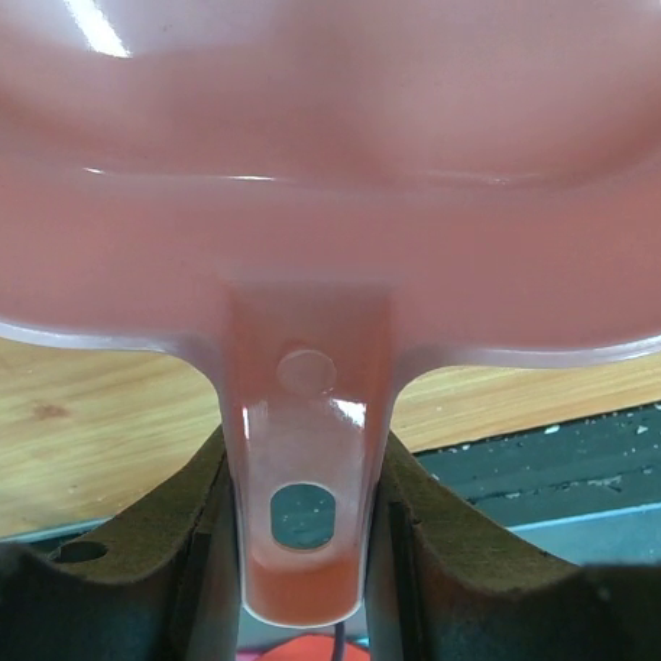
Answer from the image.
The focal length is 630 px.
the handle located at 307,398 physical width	2.4 centimeters
